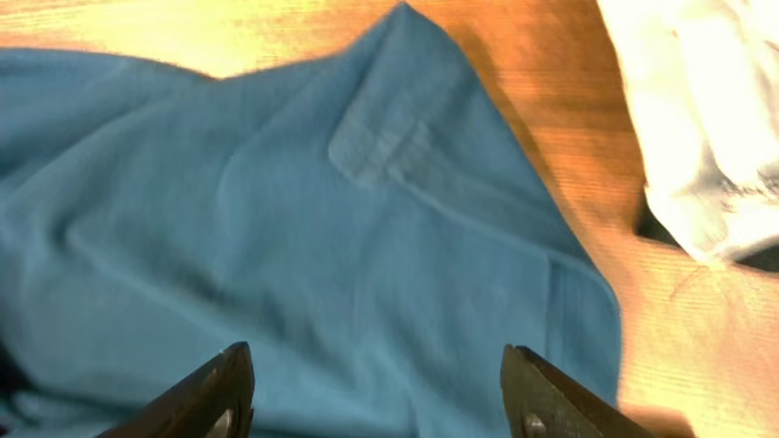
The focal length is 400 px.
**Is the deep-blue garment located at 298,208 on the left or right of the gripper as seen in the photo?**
left

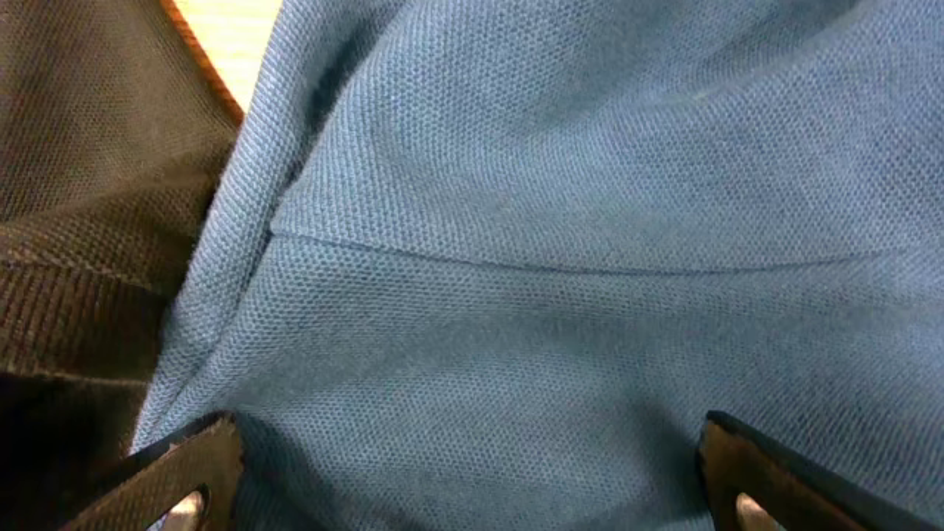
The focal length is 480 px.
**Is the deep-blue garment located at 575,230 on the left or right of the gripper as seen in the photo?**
right

